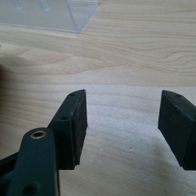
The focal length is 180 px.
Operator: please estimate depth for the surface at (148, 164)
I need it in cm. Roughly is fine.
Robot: Around 11 centimetres.
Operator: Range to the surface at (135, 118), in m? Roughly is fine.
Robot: Around 0.13 metres.
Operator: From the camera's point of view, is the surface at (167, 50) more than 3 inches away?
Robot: Yes.
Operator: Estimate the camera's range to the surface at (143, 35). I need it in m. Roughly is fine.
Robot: Around 0.18 metres.
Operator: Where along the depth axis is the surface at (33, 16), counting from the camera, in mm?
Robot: Around 207 millimetres.
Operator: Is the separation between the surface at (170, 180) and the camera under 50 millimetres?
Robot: No.
